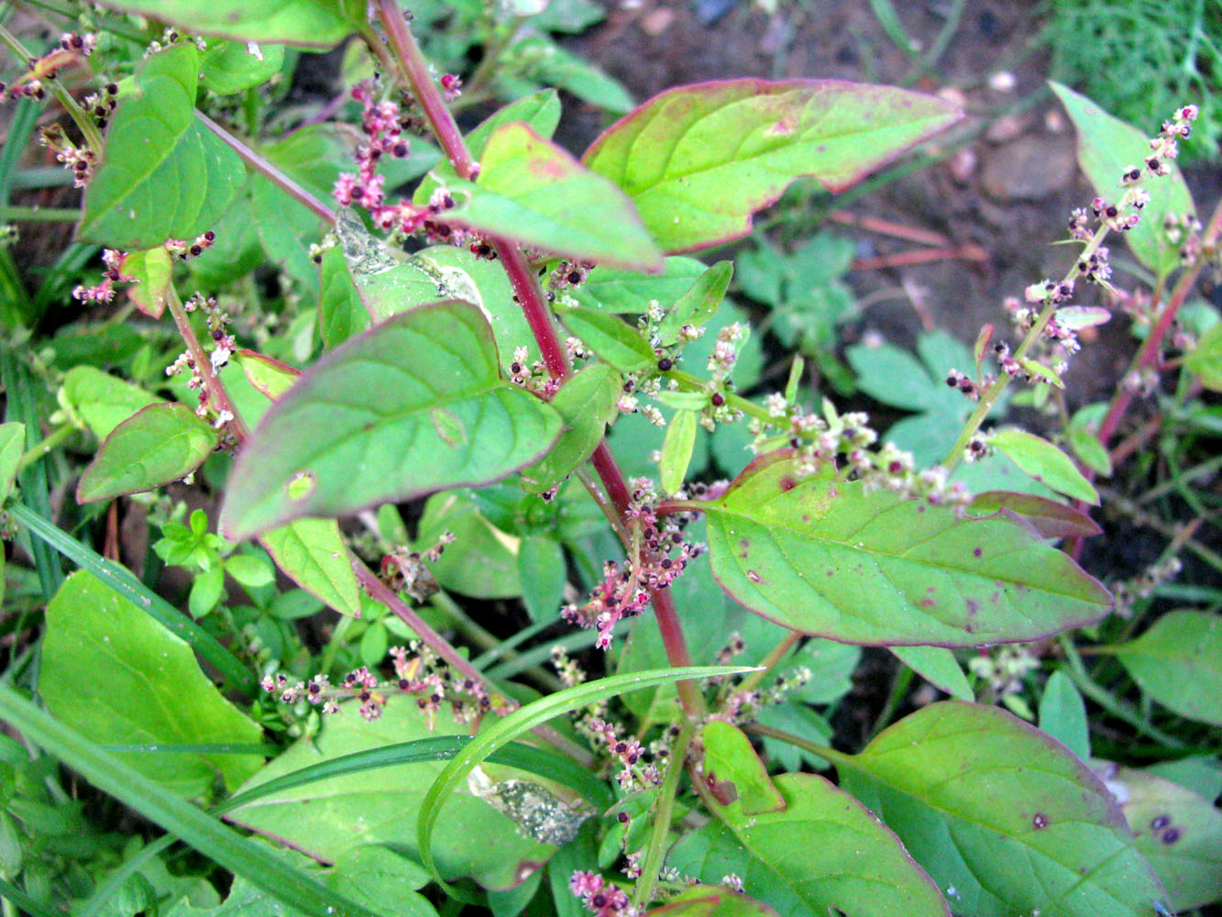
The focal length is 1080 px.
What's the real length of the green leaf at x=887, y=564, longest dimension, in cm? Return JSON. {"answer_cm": 5.2}
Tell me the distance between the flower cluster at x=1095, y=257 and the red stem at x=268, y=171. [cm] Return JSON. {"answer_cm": 11.8}
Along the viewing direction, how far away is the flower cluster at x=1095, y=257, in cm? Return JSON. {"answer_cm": 15.0}
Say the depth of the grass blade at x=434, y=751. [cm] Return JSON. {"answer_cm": 15.8}
